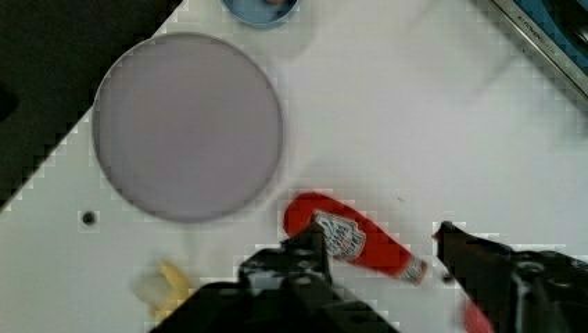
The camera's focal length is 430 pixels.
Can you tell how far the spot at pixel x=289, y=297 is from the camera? About 0.104 m.
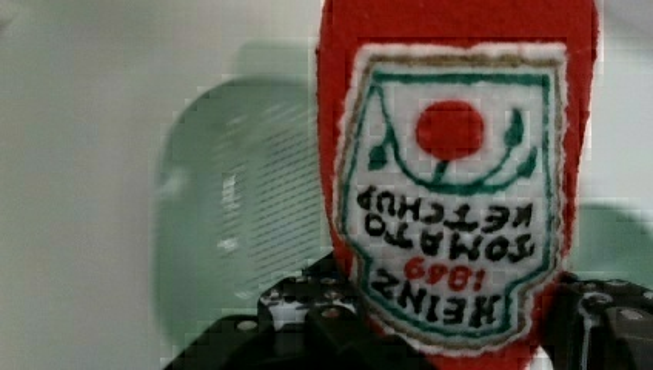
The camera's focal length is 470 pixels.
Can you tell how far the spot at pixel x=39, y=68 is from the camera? About 0.398 m.
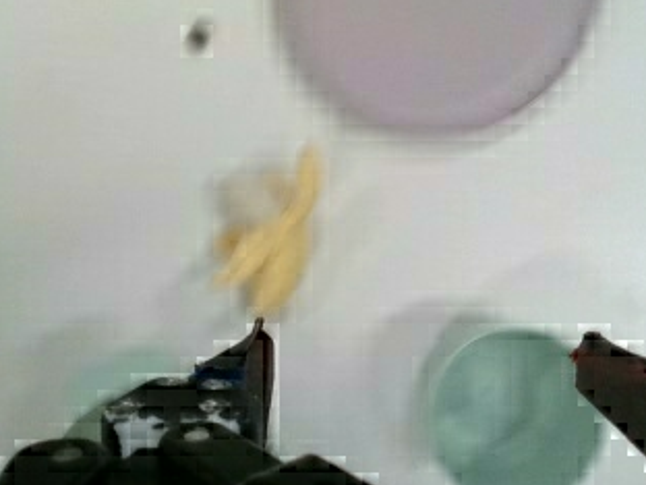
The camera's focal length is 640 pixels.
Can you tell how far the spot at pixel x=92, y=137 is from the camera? About 0.473 m.
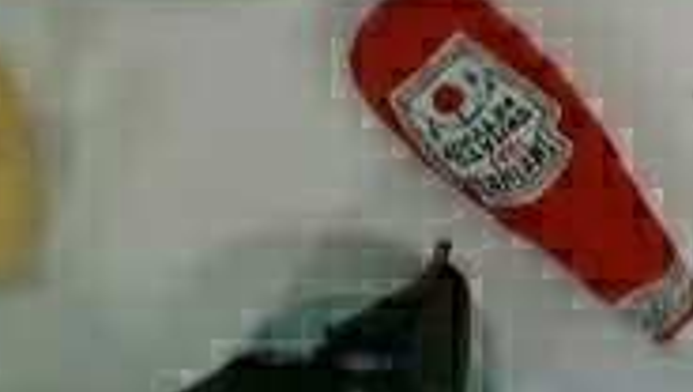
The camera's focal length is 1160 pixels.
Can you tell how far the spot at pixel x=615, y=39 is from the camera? About 0.525 m.
